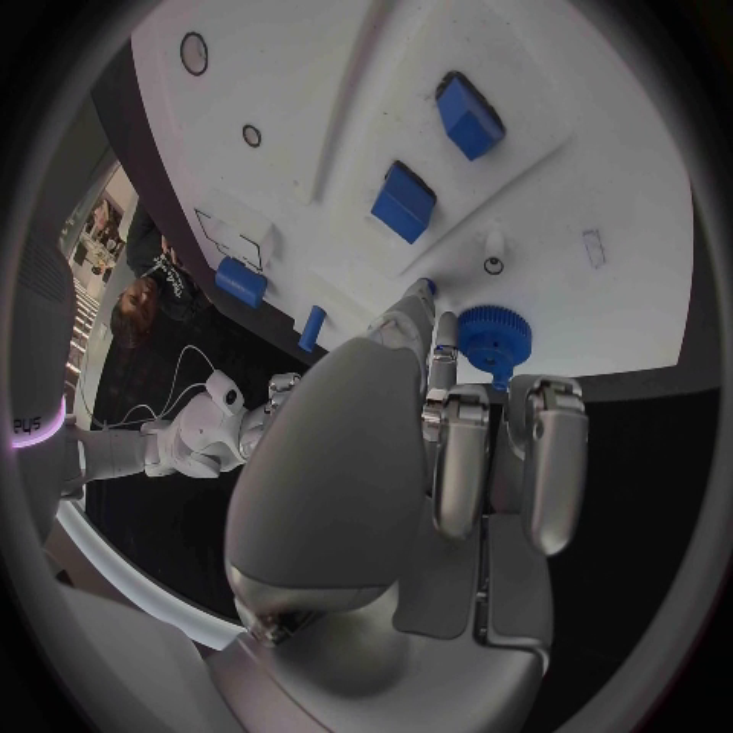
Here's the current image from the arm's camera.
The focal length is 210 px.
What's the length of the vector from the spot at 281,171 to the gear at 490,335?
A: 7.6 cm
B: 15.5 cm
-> B: 15.5 cm
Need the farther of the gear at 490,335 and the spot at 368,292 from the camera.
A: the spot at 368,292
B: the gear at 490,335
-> A: the spot at 368,292
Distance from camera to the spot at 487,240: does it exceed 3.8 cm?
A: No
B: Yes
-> B: Yes
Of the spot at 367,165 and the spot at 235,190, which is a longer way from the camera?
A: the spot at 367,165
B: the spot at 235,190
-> B: the spot at 235,190
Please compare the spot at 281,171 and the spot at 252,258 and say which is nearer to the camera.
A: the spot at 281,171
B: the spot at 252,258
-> A: the spot at 281,171
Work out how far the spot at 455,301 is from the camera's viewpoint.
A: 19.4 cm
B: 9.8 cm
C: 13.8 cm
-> C: 13.8 cm
